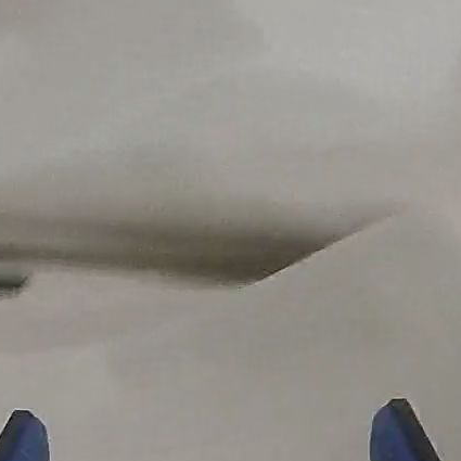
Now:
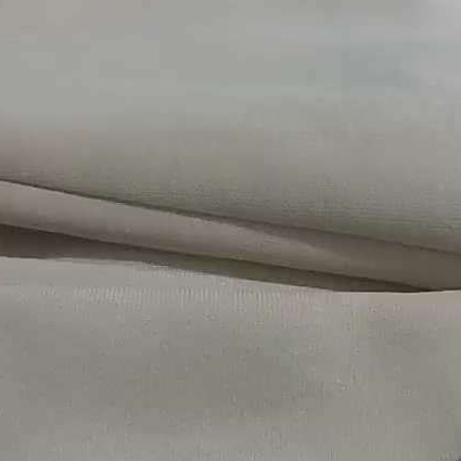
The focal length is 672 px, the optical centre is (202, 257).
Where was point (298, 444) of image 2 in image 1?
[116, 371]
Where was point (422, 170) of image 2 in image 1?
[195, 184]
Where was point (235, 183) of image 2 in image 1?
[82, 206]
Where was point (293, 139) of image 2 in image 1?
[115, 173]
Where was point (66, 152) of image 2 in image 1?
out of view
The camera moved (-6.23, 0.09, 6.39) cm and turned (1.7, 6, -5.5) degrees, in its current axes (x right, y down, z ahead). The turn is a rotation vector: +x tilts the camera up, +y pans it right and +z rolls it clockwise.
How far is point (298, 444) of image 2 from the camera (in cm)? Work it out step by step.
Match in image 1: (116, 371)
Lens distortion: too large to triangulate
Depth by eye ≈ 11.3 cm
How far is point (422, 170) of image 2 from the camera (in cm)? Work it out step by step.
Match in image 1: (195, 184)
Lens distortion: too large to triangulate
Depth by eye ≈ 12.4 cm
